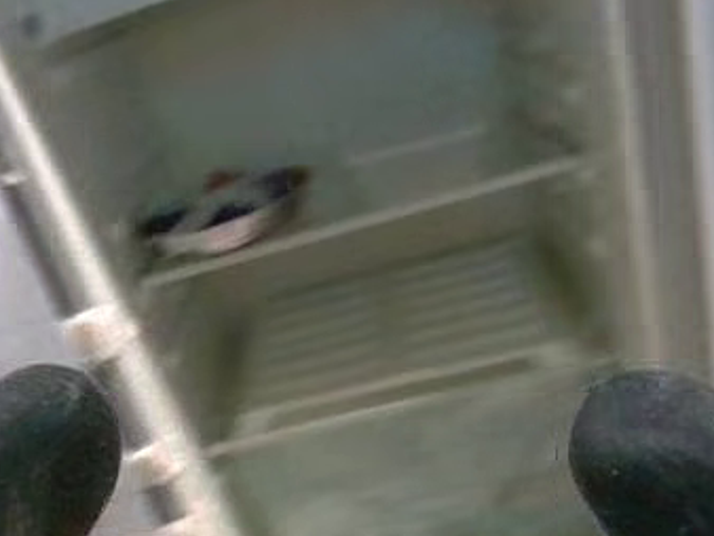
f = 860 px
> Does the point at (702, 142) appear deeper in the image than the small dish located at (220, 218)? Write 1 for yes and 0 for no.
0
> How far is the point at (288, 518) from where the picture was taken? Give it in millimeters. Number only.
836
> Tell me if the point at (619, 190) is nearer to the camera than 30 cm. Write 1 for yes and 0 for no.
0
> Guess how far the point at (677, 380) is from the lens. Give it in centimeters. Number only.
9.3
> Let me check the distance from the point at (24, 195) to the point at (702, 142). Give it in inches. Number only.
17.5
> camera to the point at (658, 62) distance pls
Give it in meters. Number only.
0.555
